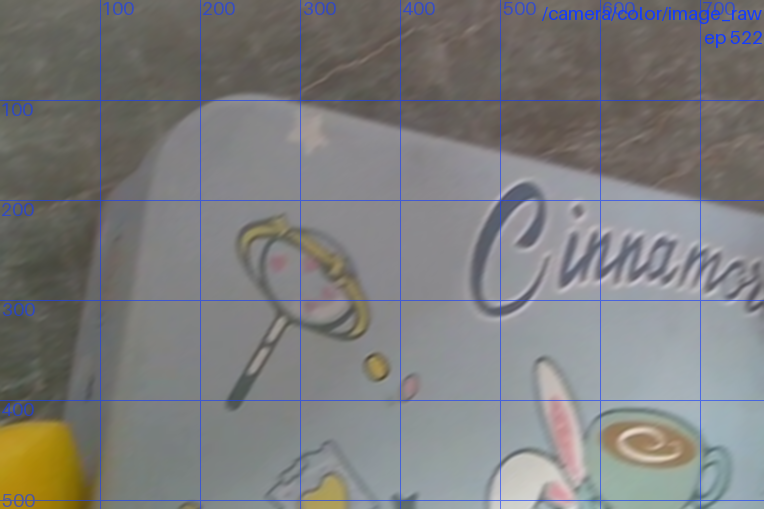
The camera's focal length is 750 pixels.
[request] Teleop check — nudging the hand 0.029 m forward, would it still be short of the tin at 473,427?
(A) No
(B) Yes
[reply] (A)
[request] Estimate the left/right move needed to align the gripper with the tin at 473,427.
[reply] 0.003 m right.
